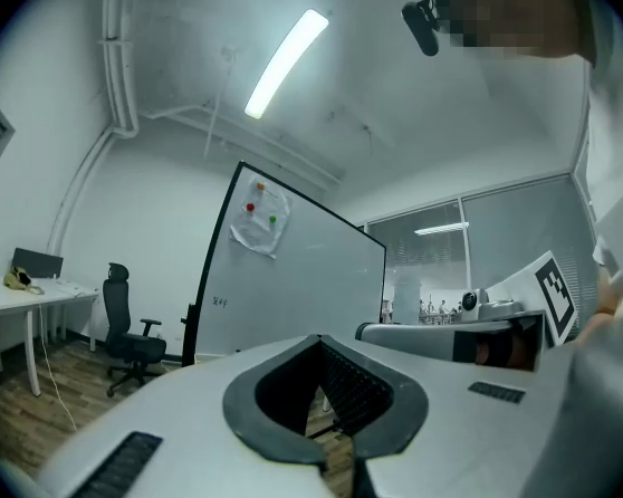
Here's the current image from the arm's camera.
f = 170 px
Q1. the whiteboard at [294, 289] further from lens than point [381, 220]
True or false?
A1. False

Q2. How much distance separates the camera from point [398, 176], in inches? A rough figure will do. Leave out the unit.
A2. 85

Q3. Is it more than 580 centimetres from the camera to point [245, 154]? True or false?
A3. False

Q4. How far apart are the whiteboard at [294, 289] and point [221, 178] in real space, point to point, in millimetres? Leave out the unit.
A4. 2439

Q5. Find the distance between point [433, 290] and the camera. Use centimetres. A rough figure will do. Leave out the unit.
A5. 149

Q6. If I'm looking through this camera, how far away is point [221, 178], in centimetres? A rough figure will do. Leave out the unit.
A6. 234

